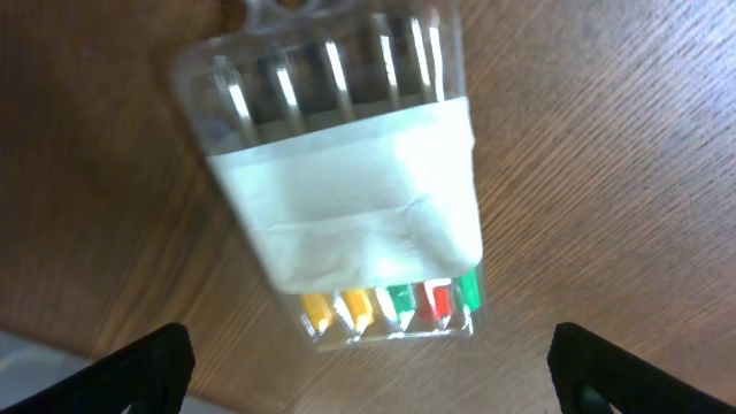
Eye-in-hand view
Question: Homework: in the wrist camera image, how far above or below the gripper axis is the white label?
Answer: Nudge it 0.031m up.

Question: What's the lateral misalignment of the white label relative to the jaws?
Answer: From here, 0.004m left.

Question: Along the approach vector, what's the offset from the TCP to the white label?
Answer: Approx. 0.023m.

